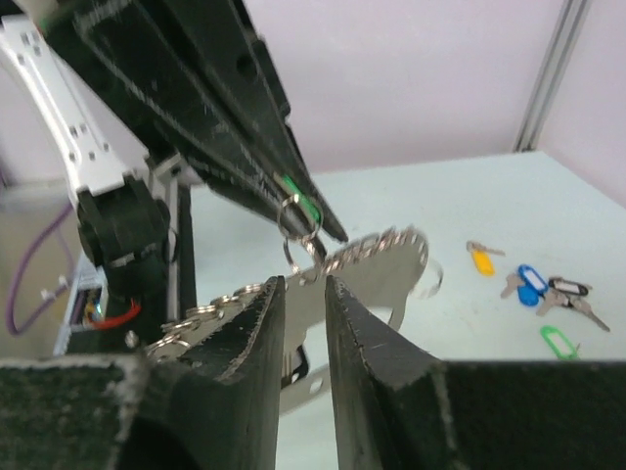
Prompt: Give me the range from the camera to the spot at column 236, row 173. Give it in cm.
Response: 16.5 cm

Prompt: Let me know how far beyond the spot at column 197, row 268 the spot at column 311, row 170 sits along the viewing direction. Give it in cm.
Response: 27.8 cm

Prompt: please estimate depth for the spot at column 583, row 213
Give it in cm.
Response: 68.5 cm

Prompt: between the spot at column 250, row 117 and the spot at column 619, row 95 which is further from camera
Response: The spot at column 619, row 95

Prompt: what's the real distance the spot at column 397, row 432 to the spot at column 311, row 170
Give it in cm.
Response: 80.5 cm

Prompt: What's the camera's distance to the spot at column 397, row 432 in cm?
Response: 4.7 cm

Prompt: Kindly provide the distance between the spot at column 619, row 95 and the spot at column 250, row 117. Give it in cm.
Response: 77.0 cm

